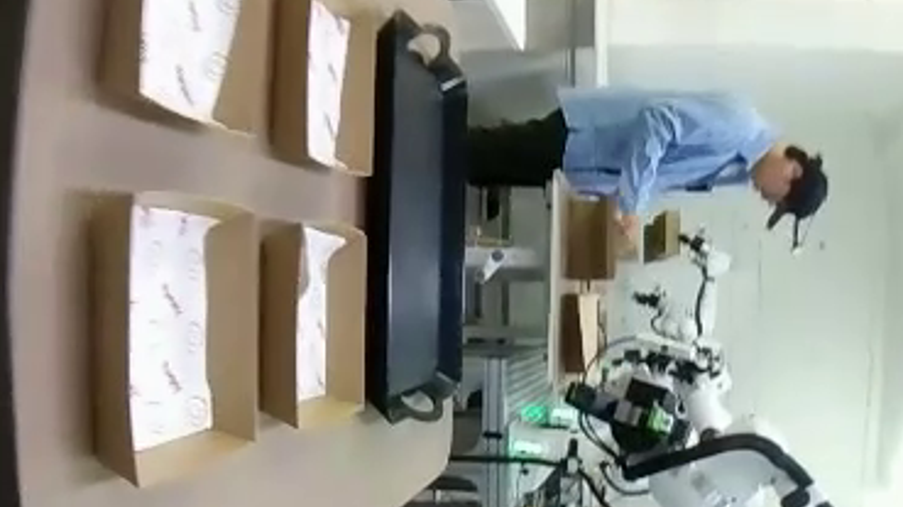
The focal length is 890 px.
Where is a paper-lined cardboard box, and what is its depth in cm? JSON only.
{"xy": [174, 314], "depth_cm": 49.0}
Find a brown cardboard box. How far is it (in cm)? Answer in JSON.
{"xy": [236, 236], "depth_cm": 51.9}
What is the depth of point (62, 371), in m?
0.39
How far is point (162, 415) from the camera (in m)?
0.48
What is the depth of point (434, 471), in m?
1.10
